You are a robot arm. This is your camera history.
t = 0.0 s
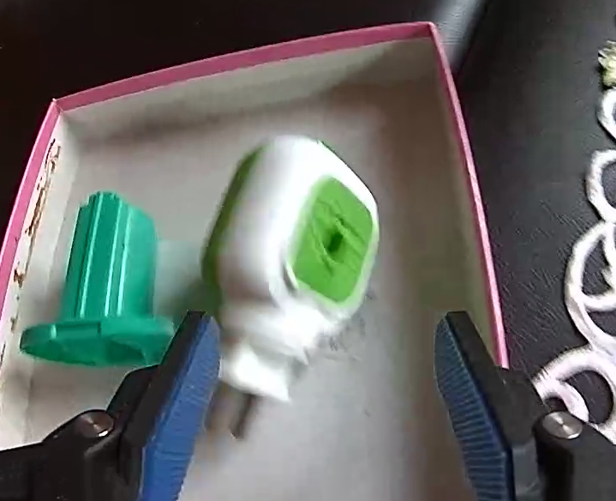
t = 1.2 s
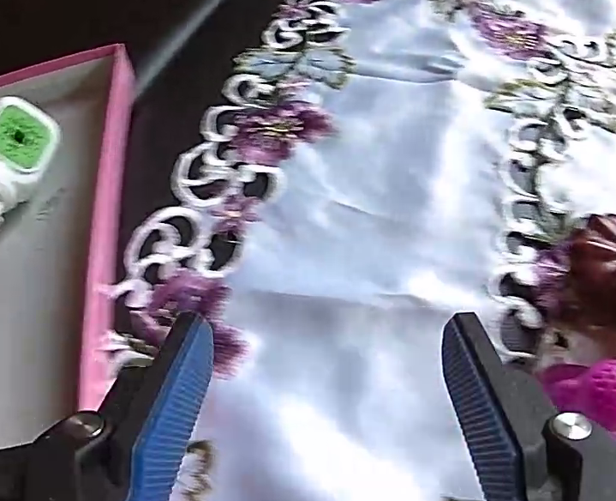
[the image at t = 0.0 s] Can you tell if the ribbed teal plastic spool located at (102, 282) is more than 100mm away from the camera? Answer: yes
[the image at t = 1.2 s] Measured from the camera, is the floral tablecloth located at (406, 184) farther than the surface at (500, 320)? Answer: yes
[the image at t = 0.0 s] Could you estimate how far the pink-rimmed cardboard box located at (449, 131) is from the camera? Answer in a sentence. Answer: The depth at the pink-rimmed cardboard box located at (449, 131) is 182mm.
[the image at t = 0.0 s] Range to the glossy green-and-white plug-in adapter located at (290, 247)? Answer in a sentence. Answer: From where the picture was taken, the glossy green-and-white plug-in adapter located at (290, 247) is about 150mm away.
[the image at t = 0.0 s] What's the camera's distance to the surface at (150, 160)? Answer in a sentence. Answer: The distance between the lens and the surface at (150, 160) is 240mm.
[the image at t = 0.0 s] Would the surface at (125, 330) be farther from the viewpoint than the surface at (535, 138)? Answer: no
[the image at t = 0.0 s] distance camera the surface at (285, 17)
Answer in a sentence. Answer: Seen from the camera, the surface at (285, 17) lies at a depth of 271mm.
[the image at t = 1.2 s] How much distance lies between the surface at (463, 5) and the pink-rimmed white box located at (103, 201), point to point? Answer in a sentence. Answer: The actual distance between the surface at (463, 5) and the pink-rimmed white box located at (103, 201) is close to 313mm.
